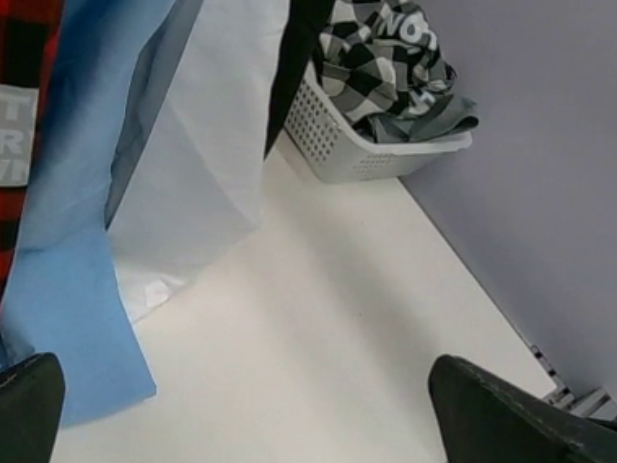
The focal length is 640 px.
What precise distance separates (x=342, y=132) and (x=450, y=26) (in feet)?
0.983

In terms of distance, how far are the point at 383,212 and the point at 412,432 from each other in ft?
1.100

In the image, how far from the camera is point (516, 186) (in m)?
0.932

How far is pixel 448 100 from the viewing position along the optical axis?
93.1cm

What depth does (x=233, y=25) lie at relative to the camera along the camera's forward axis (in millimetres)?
366

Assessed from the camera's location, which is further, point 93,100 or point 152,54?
point 152,54

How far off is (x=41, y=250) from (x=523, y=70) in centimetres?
69.1

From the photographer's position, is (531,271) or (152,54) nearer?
(152,54)

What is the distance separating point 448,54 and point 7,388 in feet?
3.109

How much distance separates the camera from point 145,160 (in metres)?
0.441

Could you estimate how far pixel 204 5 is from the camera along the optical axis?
1.166 ft

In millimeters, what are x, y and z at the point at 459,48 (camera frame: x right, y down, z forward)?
(217, -262, 963)

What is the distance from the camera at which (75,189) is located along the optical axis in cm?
42.3

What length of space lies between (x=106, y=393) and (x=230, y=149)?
22.3 cm

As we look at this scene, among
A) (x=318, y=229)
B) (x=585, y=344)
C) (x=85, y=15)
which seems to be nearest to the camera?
(x=85, y=15)

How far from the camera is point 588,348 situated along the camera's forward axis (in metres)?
0.892

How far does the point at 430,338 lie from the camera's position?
0.780 m

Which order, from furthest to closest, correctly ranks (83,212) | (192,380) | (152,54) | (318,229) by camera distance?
(318,229)
(192,380)
(83,212)
(152,54)

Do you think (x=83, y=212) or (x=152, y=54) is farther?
(x=83, y=212)

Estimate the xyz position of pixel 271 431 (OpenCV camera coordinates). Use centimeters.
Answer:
(-3.5, 18.6, 57.7)

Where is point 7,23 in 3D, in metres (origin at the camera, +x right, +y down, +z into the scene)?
(-0.114, -0.078, 0.238)

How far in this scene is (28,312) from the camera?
18.33 inches

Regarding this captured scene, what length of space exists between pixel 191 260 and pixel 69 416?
0.563 feet
